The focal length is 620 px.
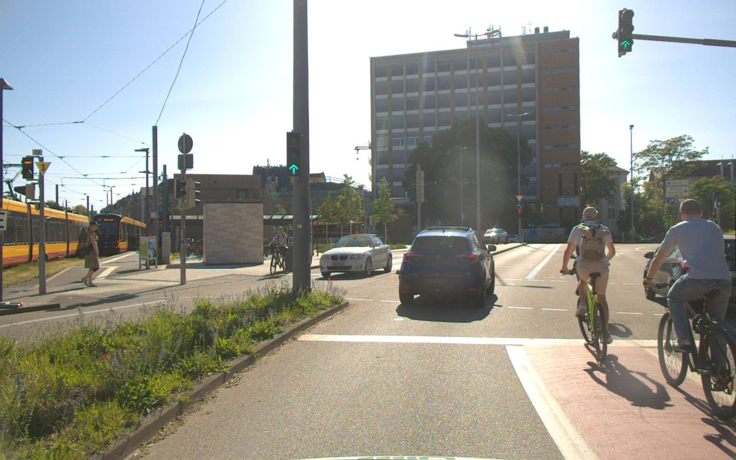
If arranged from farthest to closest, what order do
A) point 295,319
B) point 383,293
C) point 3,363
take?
point 383,293
point 295,319
point 3,363

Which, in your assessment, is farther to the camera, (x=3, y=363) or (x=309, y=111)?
(x=309, y=111)

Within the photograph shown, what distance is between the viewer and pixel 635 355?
7822 millimetres

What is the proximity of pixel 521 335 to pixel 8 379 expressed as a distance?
6.67m

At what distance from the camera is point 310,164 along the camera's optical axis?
11996 mm

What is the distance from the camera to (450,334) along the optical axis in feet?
30.5

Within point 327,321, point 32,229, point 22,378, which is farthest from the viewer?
point 32,229

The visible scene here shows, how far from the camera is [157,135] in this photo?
112 ft

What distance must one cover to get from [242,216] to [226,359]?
77.1ft

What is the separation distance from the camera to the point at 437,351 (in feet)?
25.9

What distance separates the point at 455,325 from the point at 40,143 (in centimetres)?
1252

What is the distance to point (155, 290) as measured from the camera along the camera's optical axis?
1748 cm

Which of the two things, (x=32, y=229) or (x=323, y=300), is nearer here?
(x=323, y=300)

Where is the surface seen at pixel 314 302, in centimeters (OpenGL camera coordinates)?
(-107, -131, -1121)

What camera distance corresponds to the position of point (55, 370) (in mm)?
5776

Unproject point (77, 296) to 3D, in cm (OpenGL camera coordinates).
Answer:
(-769, -174, -1604)

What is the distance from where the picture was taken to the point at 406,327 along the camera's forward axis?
32.2 feet

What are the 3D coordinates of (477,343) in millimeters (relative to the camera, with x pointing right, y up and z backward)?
(1417, -1540, -8518)

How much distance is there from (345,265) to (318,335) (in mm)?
11949

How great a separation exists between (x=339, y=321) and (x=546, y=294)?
262 inches

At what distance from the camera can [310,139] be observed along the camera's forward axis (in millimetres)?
12037

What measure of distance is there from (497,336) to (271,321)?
3.33 metres

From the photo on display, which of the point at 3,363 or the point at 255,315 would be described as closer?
the point at 3,363
